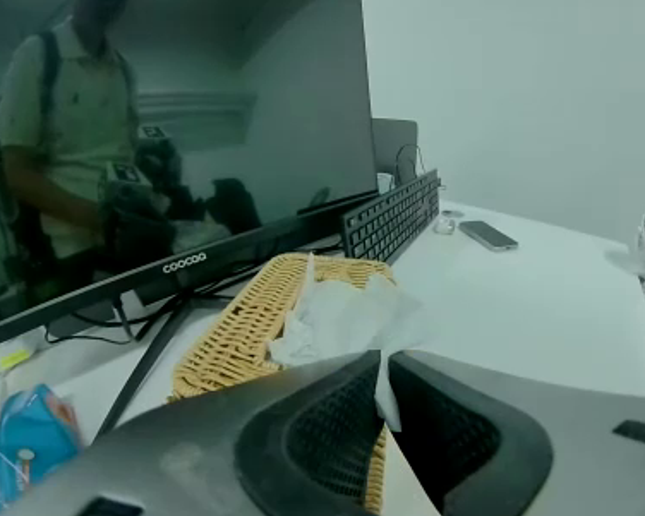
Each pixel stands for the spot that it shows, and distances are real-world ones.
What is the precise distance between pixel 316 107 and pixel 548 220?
2.179 ft

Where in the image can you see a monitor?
(117,115)

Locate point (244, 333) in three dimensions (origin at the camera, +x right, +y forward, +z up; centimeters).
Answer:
(-5.6, 18.6, -5.4)

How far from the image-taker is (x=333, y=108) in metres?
0.32

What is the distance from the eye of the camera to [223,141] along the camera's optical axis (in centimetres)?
24.8

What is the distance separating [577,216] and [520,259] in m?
0.30

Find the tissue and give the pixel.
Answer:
(330, 304)

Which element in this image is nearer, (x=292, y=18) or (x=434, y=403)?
(x=434, y=403)

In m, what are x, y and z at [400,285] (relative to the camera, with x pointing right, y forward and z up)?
(0.118, 0.384, -0.044)

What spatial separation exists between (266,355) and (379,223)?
0.882ft

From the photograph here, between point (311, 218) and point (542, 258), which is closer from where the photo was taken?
point (311, 218)

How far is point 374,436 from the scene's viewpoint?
0.10 m

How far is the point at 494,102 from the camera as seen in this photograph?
520mm

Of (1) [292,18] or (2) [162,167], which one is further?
(1) [292,18]

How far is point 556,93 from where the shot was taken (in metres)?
0.39

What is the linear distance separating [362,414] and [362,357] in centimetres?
2.3

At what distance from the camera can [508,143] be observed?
53.9 cm

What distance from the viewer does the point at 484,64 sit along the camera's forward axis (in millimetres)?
494

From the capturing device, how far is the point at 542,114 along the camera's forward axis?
1.435ft
